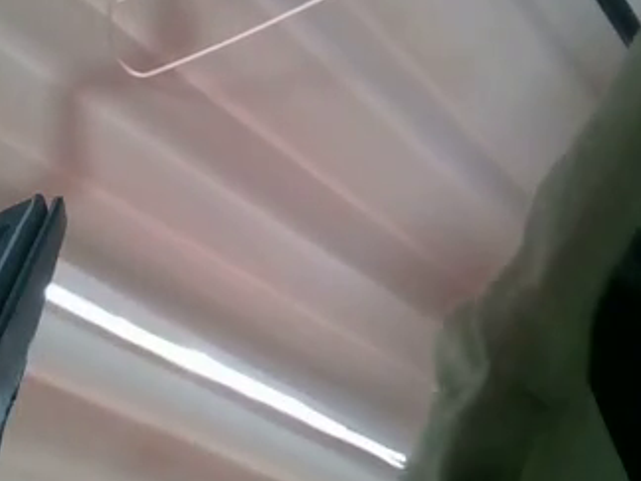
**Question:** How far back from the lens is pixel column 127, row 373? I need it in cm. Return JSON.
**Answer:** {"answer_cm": 74.8}

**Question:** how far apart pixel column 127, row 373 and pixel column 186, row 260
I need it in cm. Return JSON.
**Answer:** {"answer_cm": 15.3}

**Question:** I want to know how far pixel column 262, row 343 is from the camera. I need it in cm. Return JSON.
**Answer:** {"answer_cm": 83.4}

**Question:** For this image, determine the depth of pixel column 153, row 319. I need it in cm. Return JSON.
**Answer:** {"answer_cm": 71.2}

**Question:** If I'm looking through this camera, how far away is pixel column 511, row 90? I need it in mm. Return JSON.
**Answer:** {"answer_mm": 936}

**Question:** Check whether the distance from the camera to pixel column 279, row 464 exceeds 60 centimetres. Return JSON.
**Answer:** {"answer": true}

